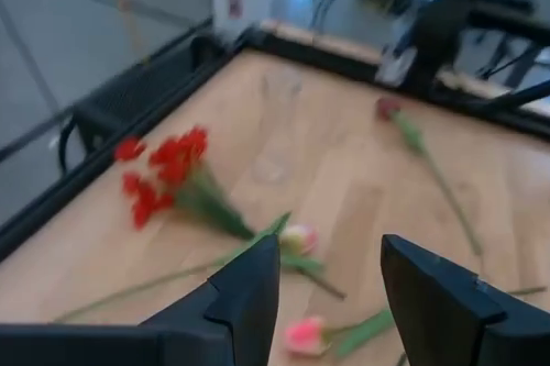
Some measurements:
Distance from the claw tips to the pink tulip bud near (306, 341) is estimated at 0.239m.
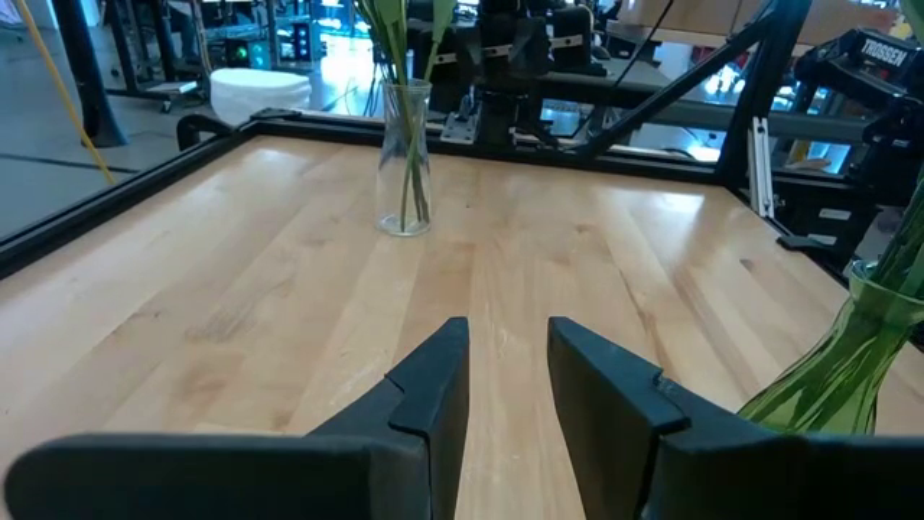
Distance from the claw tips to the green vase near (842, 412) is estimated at 0.208m.
